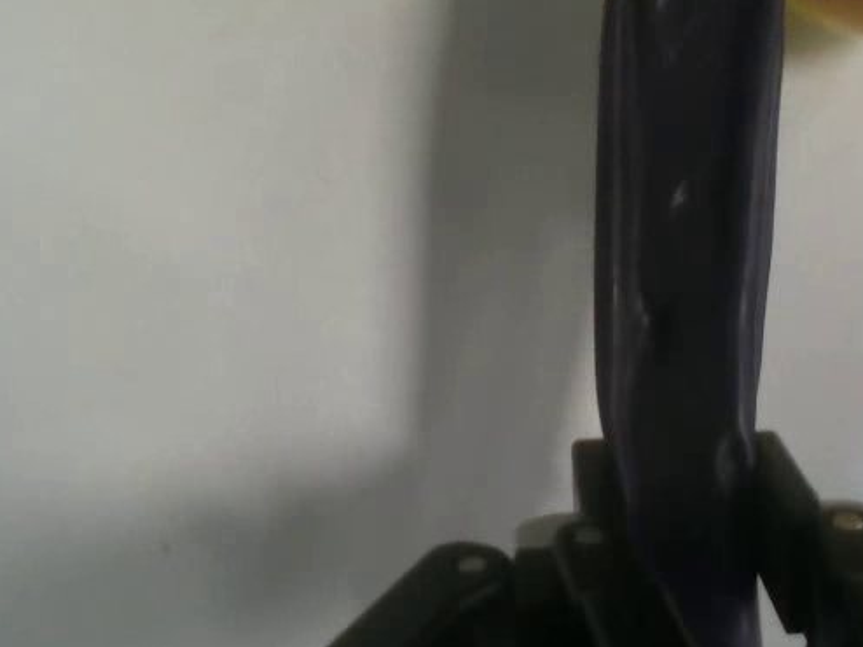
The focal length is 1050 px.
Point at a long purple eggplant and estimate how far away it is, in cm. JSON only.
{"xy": [690, 56], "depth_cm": 16.1}
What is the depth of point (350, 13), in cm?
23.7
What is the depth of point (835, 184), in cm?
28.2
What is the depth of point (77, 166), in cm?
21.7
